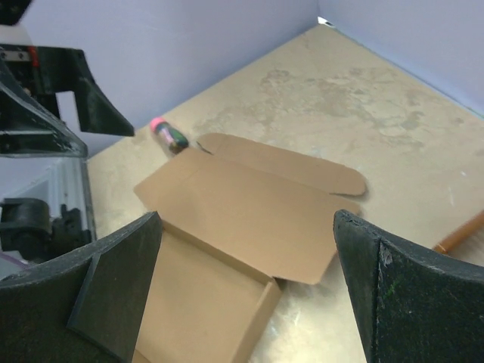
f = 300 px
<question>What's the straight-line gap from fingertip to the cardboard at (247, 218) in centimeters?</question>
<answer>Roughly 32.5 cm</answer>
